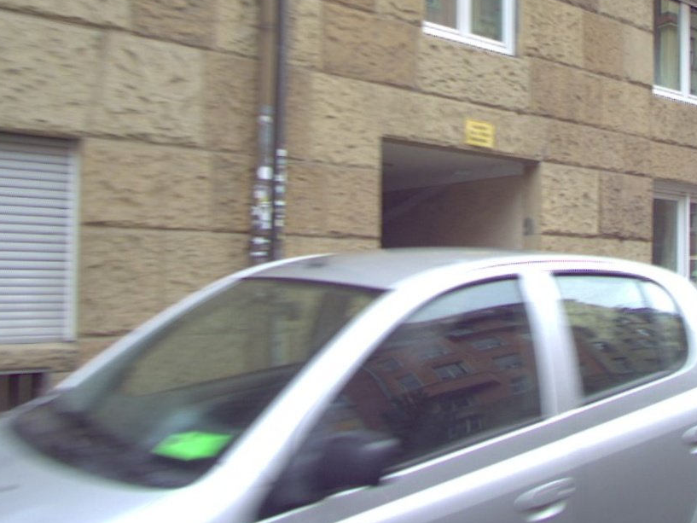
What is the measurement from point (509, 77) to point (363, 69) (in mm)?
1862

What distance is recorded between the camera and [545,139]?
9017 mm

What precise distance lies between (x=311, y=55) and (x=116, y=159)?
1953mm

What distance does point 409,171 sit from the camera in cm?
1082

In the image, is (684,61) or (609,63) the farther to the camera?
(684,61)

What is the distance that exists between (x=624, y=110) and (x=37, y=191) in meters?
6.69

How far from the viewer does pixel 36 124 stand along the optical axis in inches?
238

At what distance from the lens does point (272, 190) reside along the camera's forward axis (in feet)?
23.2

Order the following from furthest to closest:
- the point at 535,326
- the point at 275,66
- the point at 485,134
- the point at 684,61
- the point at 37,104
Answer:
the point at 684,61 → the point at 485,134 → the point at 275,66 → the point at 37,104 → the point at 535,326

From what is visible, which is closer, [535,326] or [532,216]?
[535,326]

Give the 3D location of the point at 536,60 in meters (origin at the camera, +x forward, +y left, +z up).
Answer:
(8.94, -2.03, 2.09)

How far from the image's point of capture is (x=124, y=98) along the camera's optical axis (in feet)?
20.9

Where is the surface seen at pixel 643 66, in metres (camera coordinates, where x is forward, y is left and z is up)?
(10.01, -3.61, 2.30)

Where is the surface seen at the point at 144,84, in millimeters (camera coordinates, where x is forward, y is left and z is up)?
(6473, 1499, 1276)

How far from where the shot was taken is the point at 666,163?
1032 cm

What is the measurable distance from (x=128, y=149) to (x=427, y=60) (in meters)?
3.09

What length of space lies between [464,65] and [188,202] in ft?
10.7

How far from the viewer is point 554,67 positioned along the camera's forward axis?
9.09 m

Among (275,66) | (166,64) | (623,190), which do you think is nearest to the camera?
(166,64)

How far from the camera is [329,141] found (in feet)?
24.3

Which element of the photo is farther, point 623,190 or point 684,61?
point 684,61

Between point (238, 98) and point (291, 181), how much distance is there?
78 centimetres

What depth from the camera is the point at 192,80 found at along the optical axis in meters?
6.70
